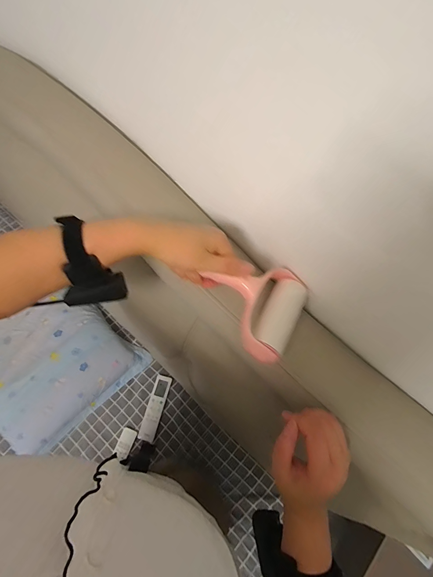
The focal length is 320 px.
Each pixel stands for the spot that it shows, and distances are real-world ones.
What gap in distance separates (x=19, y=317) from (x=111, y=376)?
14.81 inches

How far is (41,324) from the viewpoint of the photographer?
1.053 meters

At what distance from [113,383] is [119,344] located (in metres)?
0.128

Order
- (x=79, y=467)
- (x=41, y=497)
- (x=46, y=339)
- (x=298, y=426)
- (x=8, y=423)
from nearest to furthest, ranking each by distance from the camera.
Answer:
(x=41, y=497) < (x=79, y=467) < (x=298, y=426) < (x=8, y=423) < (x=46, y=339)

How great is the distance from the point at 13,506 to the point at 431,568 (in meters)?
0.905

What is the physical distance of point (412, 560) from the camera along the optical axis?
2.335 feet

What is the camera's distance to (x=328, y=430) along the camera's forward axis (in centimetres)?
34.1

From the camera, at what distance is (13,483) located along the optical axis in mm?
254

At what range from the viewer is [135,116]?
45.56 inches

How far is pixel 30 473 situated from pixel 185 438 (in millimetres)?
776

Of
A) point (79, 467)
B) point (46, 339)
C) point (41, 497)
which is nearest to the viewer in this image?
point (41, 497)

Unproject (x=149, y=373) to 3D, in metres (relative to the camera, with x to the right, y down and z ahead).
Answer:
(-0.223, 0.279, 1.041)

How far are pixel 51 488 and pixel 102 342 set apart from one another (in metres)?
0.782

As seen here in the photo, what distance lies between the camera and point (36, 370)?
3.122 ft

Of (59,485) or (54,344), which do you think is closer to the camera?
(59,485)

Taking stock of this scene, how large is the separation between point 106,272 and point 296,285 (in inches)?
9.47

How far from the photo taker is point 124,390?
1.015m

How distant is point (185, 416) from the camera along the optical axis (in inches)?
39.11

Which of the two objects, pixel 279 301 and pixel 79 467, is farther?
pixel 279 301

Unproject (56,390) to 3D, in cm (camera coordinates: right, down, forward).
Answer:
(-47.6, 30.2, 93.7)

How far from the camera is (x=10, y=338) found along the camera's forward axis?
3.386 feet

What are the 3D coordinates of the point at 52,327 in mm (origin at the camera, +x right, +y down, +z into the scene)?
(-547, 130, 1053)
